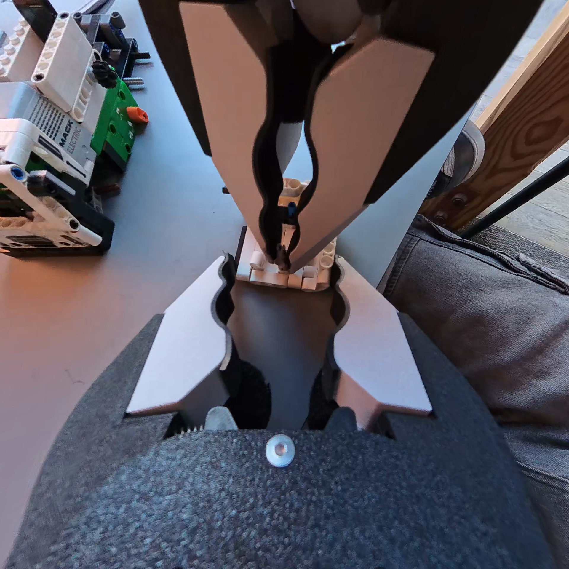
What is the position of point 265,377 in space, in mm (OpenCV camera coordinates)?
(-11, 52, 135)

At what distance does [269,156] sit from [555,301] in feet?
1.090

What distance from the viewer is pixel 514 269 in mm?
273

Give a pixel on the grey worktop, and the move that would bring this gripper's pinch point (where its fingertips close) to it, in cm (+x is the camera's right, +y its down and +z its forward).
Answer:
[172, 234], offset (-7.7, -2.0, 1.2)

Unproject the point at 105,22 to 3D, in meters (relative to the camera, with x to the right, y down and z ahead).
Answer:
(-0.147, -0.216, 0.197)

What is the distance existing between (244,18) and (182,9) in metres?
0.016

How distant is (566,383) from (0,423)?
0.444 metres

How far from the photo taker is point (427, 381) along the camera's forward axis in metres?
0.068

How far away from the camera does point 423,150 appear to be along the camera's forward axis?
0.066 metres

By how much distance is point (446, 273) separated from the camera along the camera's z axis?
27.7 centimetres

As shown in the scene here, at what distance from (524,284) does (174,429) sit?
35.4cm

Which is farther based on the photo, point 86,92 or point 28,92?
point 86,92

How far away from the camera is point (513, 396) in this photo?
9.93 inches

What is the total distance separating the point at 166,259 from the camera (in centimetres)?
15.9

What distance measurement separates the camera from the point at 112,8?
24.1 cm

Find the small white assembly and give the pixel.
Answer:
[284,271]

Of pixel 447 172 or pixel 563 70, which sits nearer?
pixel 447 172

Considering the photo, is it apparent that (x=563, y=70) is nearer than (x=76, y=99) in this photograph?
No

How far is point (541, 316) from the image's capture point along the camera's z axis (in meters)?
0.245
